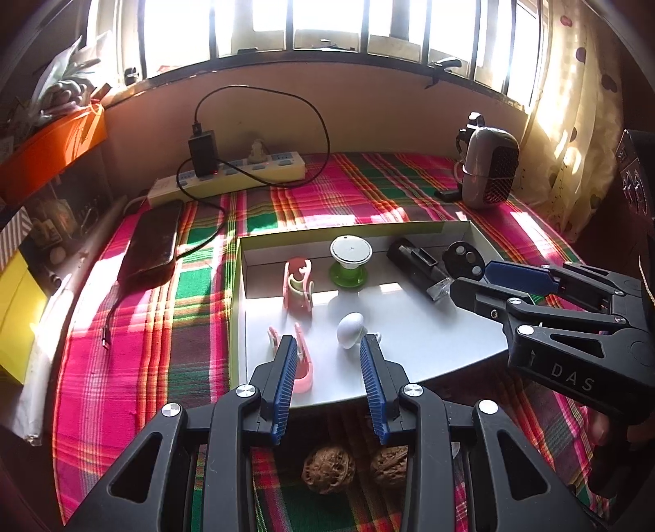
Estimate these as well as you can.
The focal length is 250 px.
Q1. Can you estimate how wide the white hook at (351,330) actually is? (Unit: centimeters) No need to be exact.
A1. about 2 centimeters

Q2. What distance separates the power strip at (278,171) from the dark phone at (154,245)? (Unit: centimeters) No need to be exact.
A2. about 21 centimeters

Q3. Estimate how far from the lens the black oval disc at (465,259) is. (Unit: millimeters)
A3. about 219 millimeters

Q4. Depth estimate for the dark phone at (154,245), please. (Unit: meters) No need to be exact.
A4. about 0.24 meters

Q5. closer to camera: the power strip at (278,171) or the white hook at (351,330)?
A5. the white hook

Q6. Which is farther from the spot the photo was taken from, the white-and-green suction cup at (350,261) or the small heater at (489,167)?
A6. the small heater

